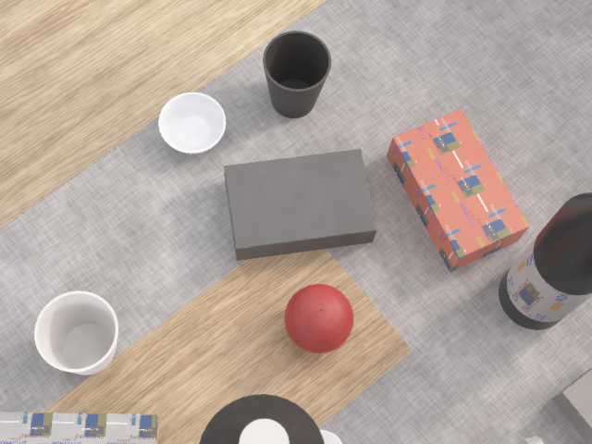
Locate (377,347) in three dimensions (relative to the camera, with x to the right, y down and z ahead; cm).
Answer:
(9.8, 15.1, 118.0)

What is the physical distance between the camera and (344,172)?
120.6cm

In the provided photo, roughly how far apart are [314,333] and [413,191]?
0.771 feet

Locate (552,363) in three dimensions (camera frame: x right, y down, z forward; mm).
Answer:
(309, 171, 1184)

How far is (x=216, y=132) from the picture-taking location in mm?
1254

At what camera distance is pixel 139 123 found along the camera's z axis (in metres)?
2.088

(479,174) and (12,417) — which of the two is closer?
(12,417)

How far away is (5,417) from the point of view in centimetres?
109.4

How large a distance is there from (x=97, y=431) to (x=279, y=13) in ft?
4.332

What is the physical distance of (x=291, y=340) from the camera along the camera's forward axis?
117.7 centimetres

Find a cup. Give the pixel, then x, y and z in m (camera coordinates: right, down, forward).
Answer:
[295, 70], at (-0.001, -0.197, 1.278)

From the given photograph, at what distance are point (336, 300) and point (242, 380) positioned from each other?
0.150m

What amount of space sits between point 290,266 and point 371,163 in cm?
17.5

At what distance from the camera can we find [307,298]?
1124 mm

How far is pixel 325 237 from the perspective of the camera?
3.860ft

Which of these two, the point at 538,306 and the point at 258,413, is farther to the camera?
the point at 538,306

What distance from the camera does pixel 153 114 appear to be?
6.881ft

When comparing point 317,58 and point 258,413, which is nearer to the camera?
point 258,413
